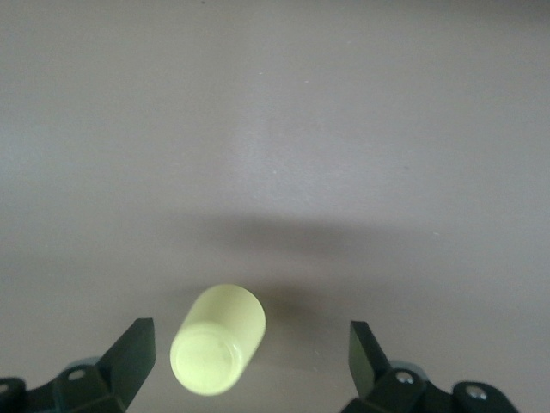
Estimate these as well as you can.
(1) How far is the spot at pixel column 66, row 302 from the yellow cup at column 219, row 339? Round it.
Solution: 0.20m
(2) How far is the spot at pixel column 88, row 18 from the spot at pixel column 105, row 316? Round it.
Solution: 0.30m
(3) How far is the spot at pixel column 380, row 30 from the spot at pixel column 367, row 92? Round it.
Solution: 0.06m
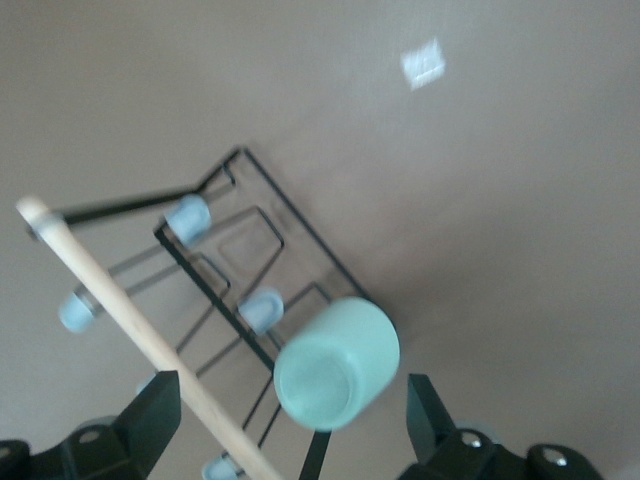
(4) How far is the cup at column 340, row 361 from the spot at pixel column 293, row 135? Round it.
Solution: 0.20m
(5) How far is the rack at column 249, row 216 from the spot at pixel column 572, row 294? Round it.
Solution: 0.29m
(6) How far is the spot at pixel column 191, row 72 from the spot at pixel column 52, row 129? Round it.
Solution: 0.17m
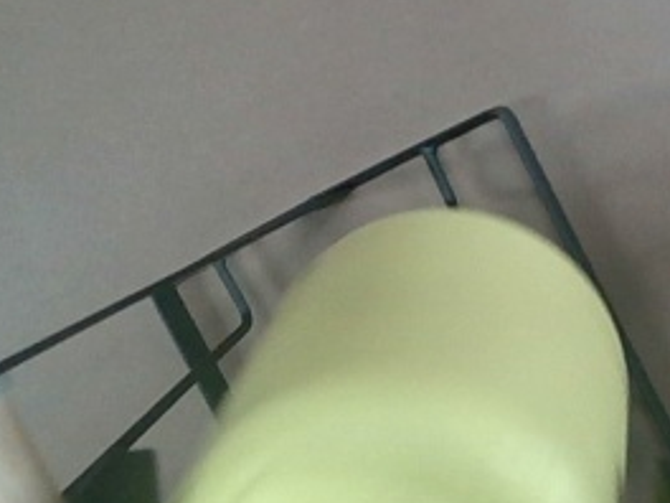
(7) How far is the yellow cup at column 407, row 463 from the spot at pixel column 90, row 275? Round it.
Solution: 0.23m
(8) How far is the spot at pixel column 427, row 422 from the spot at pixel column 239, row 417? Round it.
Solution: 0.03m
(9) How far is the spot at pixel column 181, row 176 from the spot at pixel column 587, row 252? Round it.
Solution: 0.13m
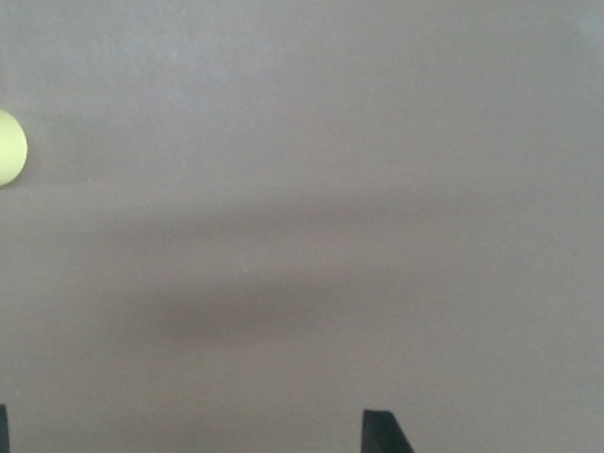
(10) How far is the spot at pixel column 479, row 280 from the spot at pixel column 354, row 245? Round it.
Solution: 0.13m
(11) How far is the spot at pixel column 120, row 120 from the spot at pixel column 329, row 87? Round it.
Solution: 0.20m
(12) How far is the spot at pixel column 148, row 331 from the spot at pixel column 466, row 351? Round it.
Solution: 0.32m
